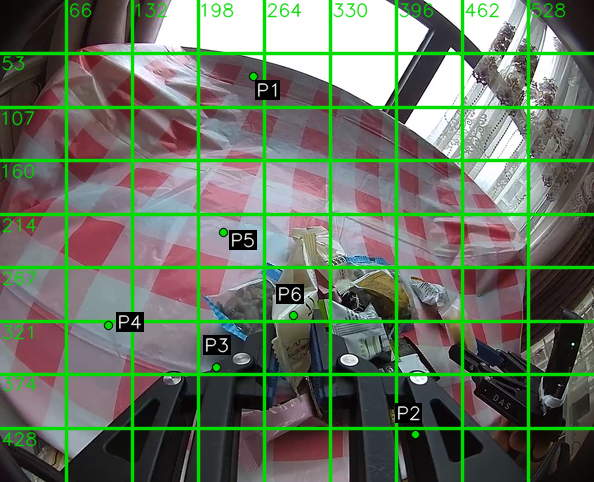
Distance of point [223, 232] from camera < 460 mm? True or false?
True
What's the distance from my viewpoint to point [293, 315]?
102 mm
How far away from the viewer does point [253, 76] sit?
365 mm
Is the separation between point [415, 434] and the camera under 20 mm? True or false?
False
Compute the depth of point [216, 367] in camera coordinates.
71 mm
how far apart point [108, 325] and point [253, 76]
495 mm
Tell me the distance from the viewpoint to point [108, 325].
125 mm
